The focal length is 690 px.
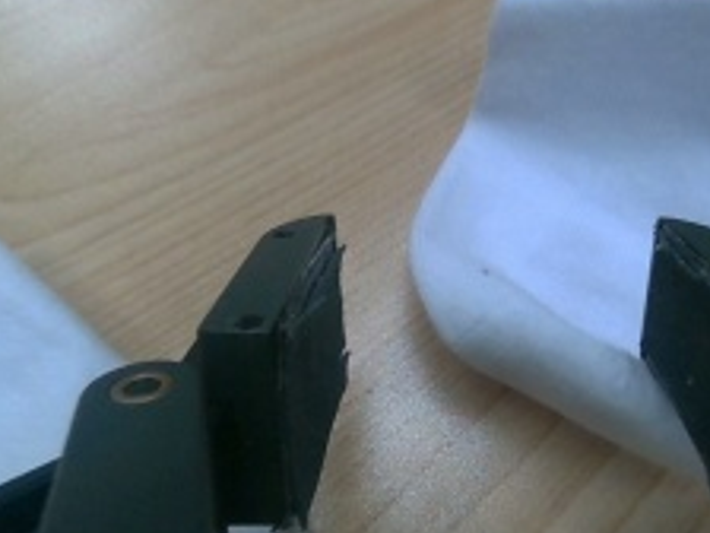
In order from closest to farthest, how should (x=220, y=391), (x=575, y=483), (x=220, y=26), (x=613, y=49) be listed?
1. (x=220, y=391)
2. (x=575, y=483)
3. (x=613, y=49)
4. (x=220, y=26)

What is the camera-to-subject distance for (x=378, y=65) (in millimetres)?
165

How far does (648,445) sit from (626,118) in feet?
0.21

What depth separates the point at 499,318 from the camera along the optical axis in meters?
0.10

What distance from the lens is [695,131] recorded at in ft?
0.43

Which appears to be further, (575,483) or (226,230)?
(226,230)

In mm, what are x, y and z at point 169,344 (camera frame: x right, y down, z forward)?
(-34, 15, 134)

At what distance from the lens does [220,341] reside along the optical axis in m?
0.08

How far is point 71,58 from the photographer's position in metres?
0.17

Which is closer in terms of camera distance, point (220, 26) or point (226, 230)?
point (226, 230)

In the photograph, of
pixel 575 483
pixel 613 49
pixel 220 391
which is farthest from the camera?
pixel 613 49

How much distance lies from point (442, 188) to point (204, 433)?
81mm

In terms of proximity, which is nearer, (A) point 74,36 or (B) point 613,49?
(B) point 613,49

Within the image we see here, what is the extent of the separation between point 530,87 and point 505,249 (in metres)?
0.04

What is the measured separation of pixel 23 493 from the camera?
0.245 feet

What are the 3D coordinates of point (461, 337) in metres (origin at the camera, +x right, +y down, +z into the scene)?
(0.018, 0.012, 0.116)

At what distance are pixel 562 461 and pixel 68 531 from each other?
0.277 ft

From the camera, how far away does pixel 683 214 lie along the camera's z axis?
13.0 cm

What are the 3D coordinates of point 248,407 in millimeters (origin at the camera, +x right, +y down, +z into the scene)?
(-12, 16, 79)

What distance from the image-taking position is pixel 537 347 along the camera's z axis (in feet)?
0.33

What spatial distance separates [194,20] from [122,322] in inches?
3.14

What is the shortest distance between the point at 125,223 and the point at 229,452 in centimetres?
8.0

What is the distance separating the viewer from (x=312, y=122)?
158mm
